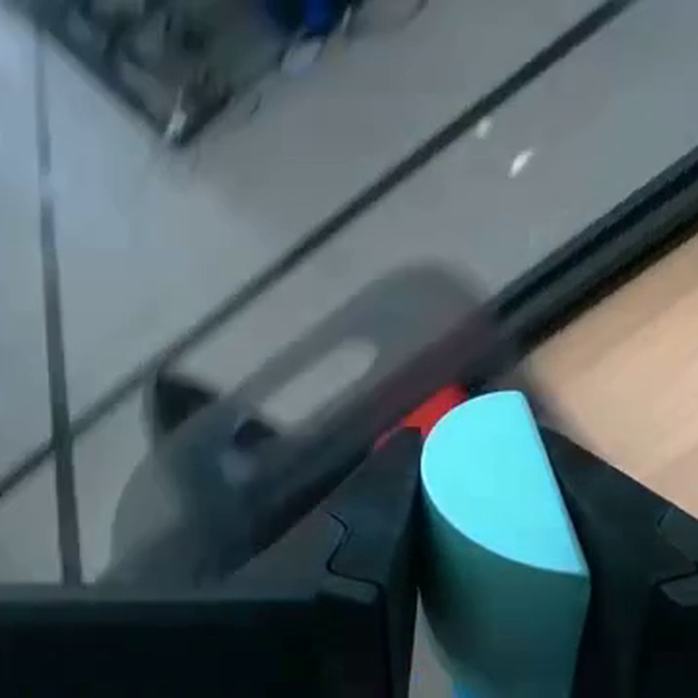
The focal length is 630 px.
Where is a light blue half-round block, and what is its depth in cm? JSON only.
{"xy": [501, 508], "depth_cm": 8.2}
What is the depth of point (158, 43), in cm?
235.4
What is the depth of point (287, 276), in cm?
162.6
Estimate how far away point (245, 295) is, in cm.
166.9
